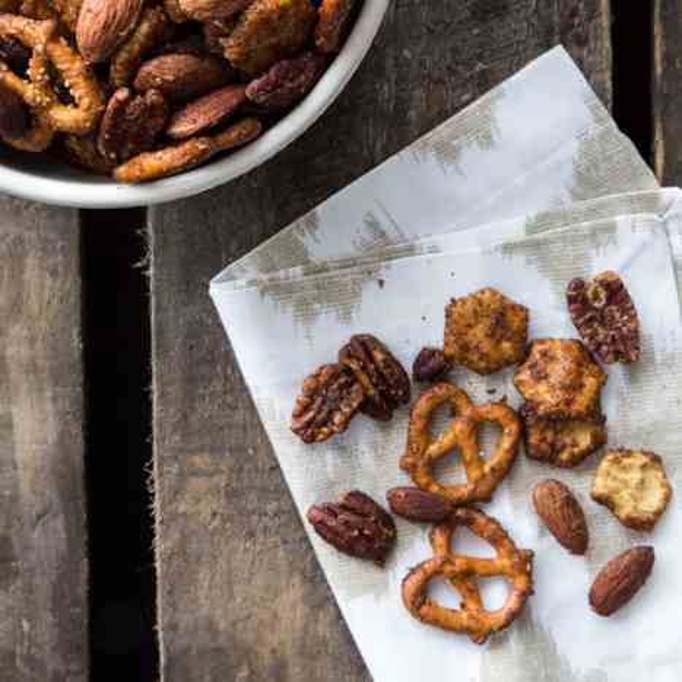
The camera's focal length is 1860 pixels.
width of the seasoned cracker at column 561, row 378 in scene = 2.3 centimeters
true width of the pretzel twist at column 466, row 577 = 3.3 centimeters
est. length of the mini pretzel at column 186, row 154 = 3.8 centimeters
